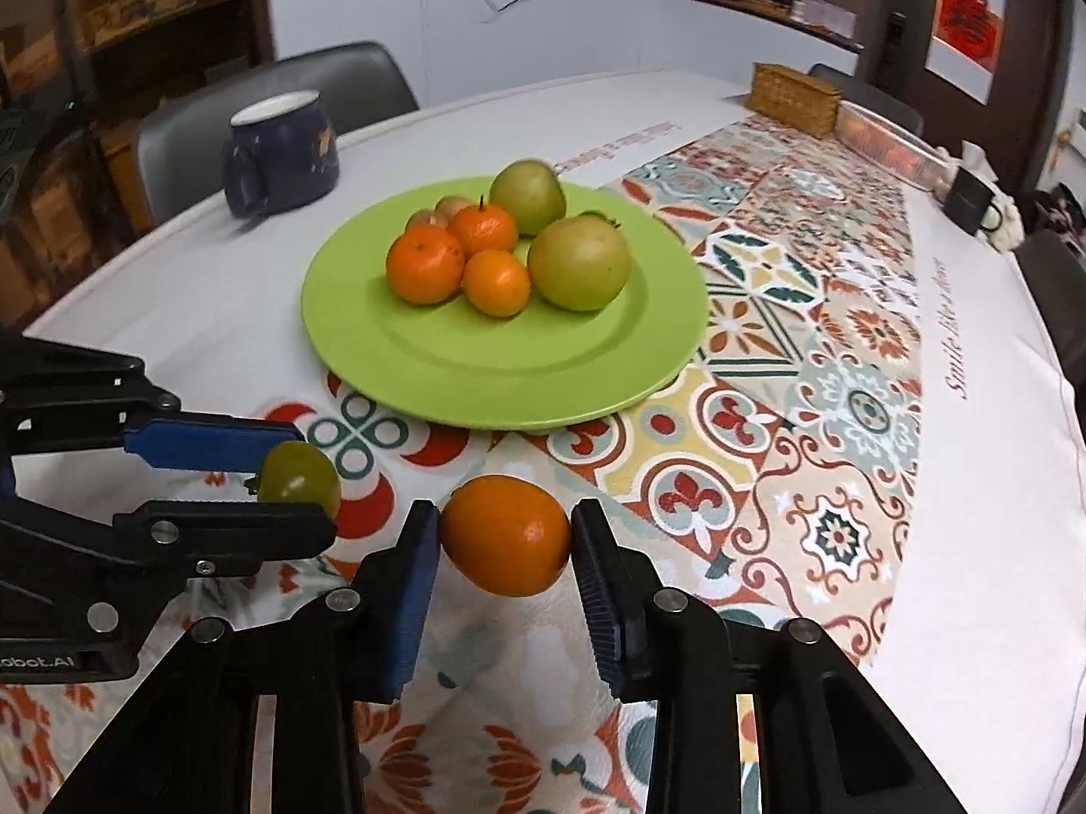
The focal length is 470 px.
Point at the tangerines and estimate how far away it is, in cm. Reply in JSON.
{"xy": [423, 265], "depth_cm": 21.7}
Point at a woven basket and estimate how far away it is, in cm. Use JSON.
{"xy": [796, 92], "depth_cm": 56.4}
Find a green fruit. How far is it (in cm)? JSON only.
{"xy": [299, 481], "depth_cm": 11.7}
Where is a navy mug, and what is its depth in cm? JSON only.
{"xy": [284, 152], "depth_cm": 29.2}
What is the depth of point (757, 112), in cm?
64.2
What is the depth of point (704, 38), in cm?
134.6
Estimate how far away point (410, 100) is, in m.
0.529
